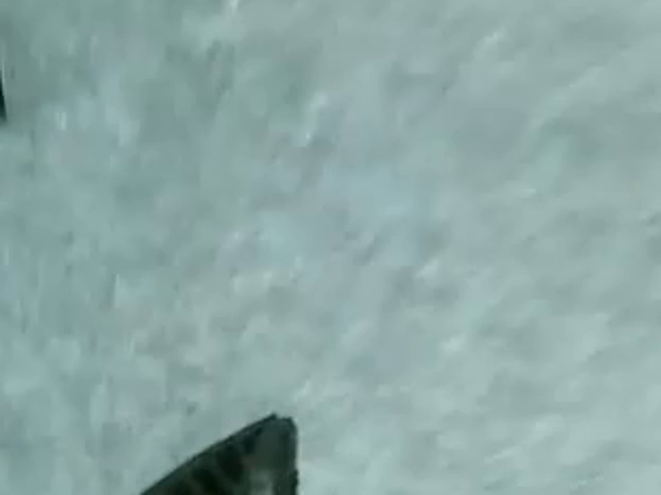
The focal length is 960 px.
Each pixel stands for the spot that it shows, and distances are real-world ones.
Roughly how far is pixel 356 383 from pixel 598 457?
64 mm

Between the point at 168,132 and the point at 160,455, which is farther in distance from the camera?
the point at 160,455

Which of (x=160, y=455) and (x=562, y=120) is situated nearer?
(x=562, y=120)

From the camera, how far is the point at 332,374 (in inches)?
9.08

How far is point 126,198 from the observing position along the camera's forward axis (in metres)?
0.221

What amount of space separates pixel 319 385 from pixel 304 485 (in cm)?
2.7

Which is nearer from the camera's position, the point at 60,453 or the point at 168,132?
the point at 168,132

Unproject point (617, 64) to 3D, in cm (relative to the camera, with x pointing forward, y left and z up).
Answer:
(21.4, -6.5, 4.1)

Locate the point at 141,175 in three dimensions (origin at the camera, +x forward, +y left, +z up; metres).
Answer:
(0.220, 0.043, 0.016)

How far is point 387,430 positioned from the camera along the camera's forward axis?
235mm

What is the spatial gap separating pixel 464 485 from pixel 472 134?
0.291ft

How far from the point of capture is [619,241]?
0.729ft

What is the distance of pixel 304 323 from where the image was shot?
22.7 centimetres

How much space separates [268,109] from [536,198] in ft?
0.212

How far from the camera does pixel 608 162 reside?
21.9 centimetres

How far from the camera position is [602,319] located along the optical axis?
0.226m

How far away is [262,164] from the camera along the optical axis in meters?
0.219

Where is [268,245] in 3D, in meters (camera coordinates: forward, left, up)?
(0.223, 0.014, 0.000)

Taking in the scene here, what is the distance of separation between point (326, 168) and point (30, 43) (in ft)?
0.229

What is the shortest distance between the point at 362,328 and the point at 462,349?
0.025 m

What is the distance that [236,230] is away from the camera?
0.222m
